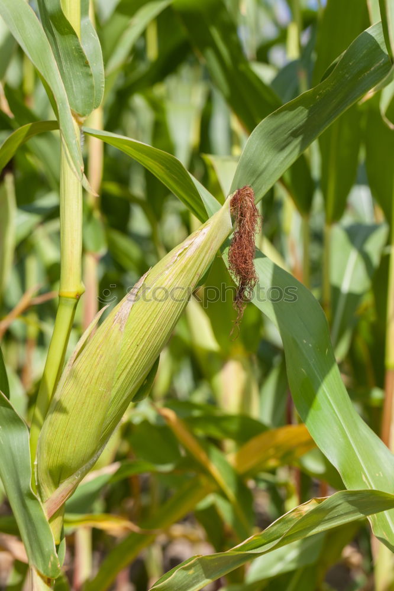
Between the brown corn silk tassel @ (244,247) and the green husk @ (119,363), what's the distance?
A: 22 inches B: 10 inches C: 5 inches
C

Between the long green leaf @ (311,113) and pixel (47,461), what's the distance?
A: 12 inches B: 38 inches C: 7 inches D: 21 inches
A

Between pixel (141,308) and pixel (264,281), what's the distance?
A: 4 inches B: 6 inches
A

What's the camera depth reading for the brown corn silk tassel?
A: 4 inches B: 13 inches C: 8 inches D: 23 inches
D

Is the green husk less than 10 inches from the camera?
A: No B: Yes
A

